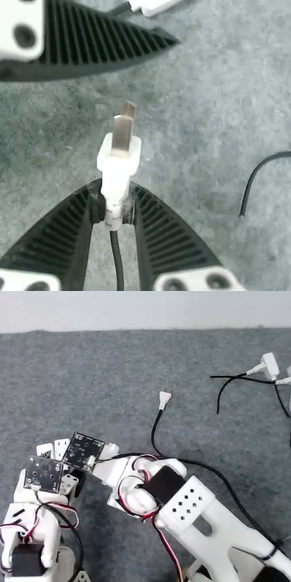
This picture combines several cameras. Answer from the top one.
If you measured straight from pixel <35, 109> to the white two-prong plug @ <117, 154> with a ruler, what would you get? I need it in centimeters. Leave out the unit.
12.9

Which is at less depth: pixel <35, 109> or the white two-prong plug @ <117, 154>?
white two-prong plug @ <117, 154>

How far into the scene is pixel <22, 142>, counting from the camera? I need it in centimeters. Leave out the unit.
20.1

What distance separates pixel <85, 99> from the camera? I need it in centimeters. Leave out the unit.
20.8

